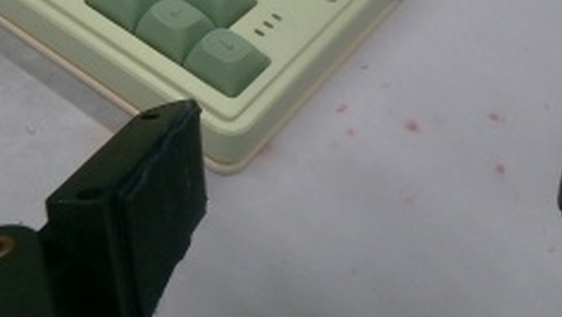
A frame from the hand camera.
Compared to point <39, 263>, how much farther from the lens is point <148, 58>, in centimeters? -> 9.0 cm
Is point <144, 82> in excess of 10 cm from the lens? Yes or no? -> Yes
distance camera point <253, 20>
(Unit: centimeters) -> 17.1 cm
